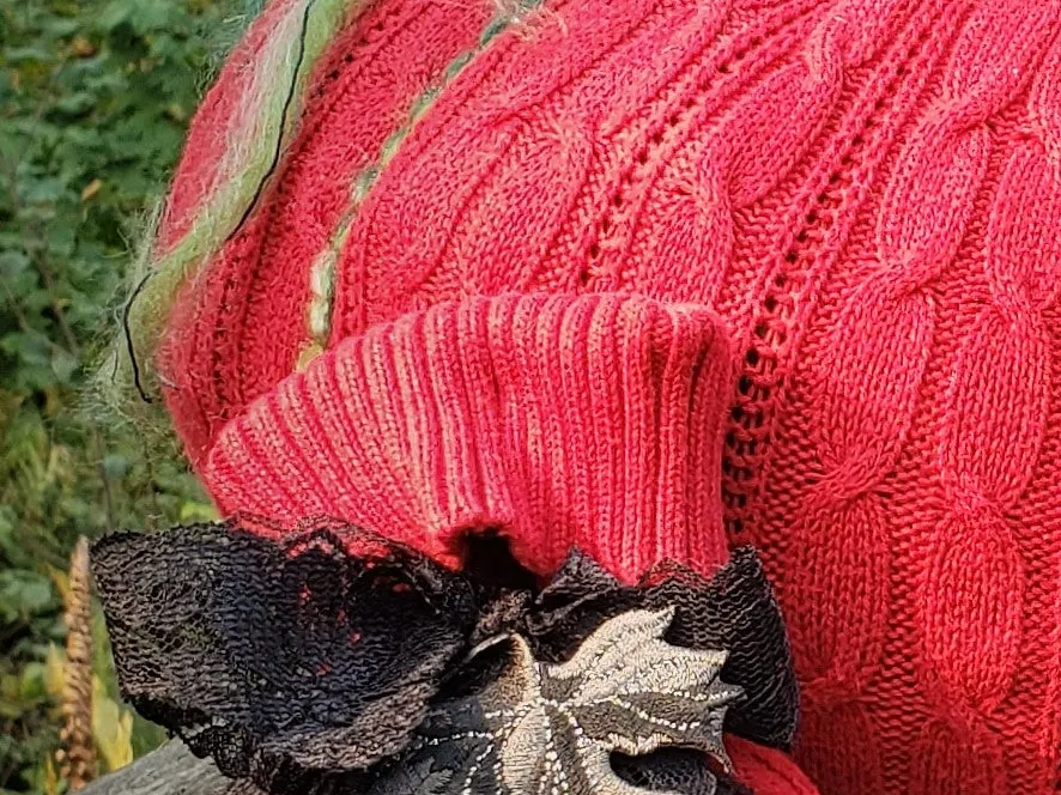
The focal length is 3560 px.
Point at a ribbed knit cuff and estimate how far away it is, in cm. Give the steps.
Pixel: (502, 436)
Edges: (210, 447), (722, 420)
Size in the image = sqrt((722 - 210)^2 + (447 - 420)^2) = 513 px
Real size ≈ 8.6 cm
Depth = focal length * real size / size in the image = 3560 * 8.6 / 513 = 59.7 cm
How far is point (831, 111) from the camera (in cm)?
64.0
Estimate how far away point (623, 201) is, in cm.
63.3
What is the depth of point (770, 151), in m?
0.64
